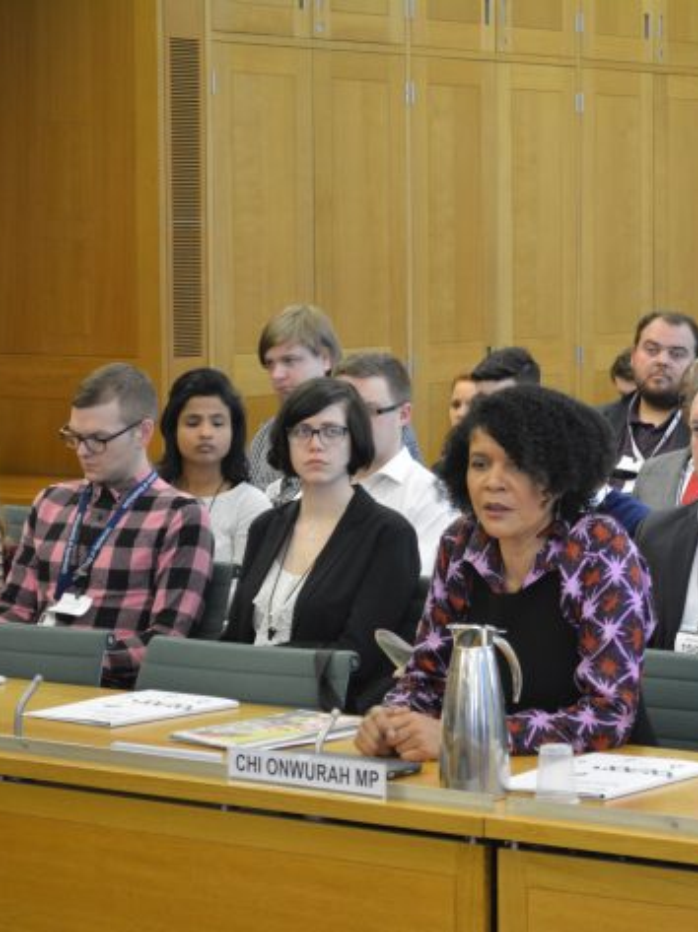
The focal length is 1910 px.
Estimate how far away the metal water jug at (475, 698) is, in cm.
306.2
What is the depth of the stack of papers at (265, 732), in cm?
360.7
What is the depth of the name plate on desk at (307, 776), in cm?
312.5
